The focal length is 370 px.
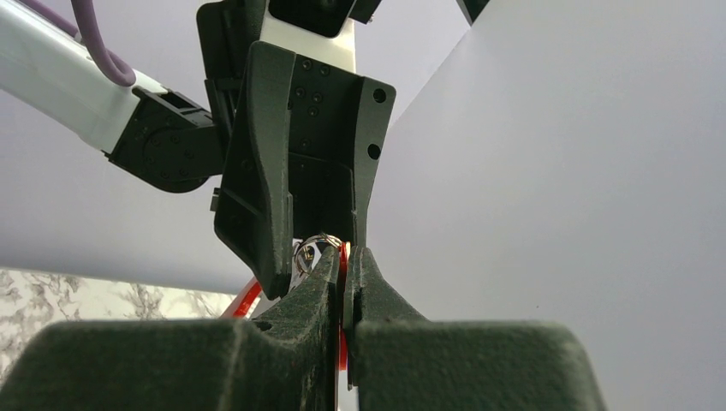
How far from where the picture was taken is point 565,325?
65.5cm

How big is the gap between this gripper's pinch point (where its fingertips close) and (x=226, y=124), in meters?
0.162

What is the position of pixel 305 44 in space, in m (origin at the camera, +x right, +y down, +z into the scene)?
(-0.034, -0.091, 0.204)

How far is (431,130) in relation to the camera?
919mm

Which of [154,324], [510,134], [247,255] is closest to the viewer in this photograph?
[154,324]

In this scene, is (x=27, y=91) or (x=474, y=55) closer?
(x=27, y=91)

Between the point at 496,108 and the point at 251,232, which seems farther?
the point at 496,108

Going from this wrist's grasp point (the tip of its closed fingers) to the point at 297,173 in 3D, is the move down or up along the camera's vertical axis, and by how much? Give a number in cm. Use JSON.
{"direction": "up", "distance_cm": 3.8}

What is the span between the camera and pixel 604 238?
651 mm

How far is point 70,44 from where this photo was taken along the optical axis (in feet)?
0.809

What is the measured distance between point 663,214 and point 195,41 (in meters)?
0.828

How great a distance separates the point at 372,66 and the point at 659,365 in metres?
0.764

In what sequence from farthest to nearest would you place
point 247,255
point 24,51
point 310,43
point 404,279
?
1. point 404,279
2. point 24,51
3. point 310,43
4. point 247,255

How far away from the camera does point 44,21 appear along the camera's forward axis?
0.249 meters

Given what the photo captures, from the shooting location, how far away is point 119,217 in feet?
2.320

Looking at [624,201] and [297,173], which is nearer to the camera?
[297,173]

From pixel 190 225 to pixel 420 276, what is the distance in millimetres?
524

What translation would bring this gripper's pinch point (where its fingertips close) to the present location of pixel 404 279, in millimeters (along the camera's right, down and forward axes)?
(97, 147, 712)

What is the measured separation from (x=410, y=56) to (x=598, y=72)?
399 mm

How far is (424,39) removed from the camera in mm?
883

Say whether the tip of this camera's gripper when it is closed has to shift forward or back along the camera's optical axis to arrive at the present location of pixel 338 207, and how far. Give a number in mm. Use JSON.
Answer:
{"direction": "forward", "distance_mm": 42}

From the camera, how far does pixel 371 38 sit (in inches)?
31.35

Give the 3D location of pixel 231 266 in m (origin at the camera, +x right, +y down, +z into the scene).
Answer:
(-0.349, 0.152, 0.962)

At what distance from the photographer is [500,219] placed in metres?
0.766

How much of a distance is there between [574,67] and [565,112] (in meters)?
0.101

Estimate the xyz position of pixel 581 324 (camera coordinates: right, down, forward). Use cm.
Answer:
(37.7, 20.2, 64.1)

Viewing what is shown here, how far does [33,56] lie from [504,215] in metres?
0.735
